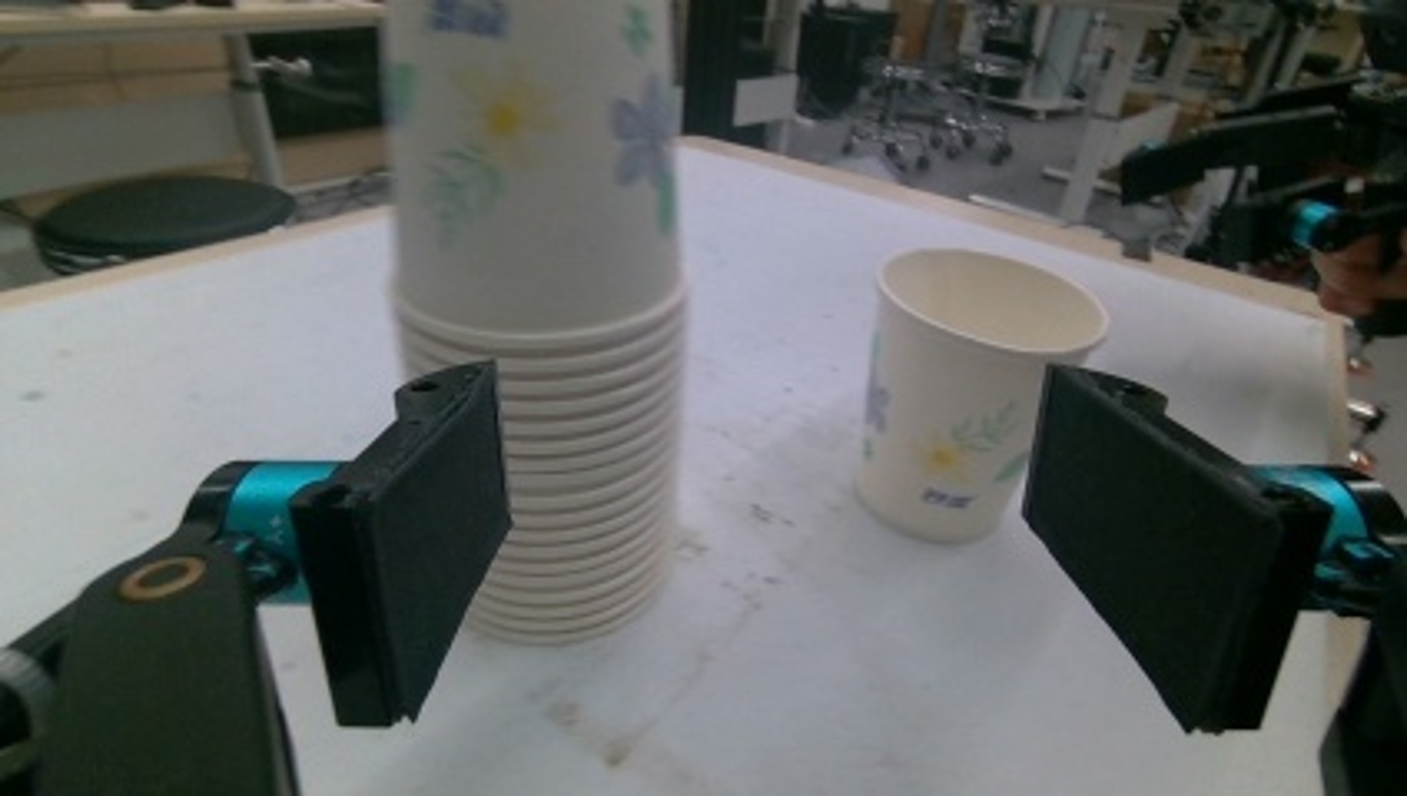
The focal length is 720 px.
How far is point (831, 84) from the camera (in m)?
3.94
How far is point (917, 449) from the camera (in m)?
0.23
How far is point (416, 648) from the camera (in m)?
0.08
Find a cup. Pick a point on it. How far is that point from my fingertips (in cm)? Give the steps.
Where the fingertips would meet: at (765, 444), depth ≈ 11.4 cm
Cup: at (1003, 306), depth ≈ 24.9 cm
Ahead = object depth − fingertip depth = 24.9 − 11.4 = 13.5 cm
Right of the fingertips ≈ 9.4 cm
Down from the fingertips ≈ -3.9 cm
Straight-line distance = √(ahead² + right² + down²) = √(13.5² + 9.4² + (-3.9)²) = 16.9 cm
